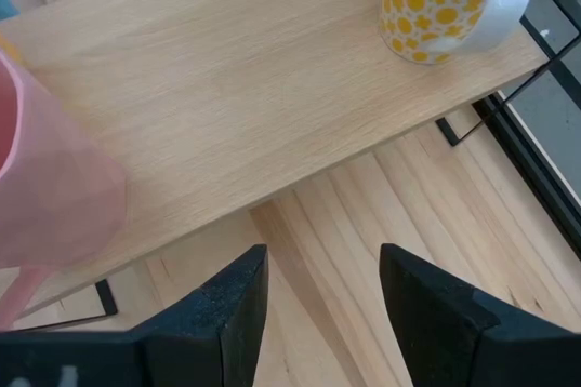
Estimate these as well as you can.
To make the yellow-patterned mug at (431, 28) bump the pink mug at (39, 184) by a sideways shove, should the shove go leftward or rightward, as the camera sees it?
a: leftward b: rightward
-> a: leftward
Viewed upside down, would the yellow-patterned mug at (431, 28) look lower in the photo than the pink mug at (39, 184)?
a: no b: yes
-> b: yes
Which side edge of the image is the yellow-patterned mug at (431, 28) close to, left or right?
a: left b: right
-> b: right
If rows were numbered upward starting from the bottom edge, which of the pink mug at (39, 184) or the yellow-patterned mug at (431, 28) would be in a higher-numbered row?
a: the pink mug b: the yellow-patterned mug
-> b: the yellow-patterned mug
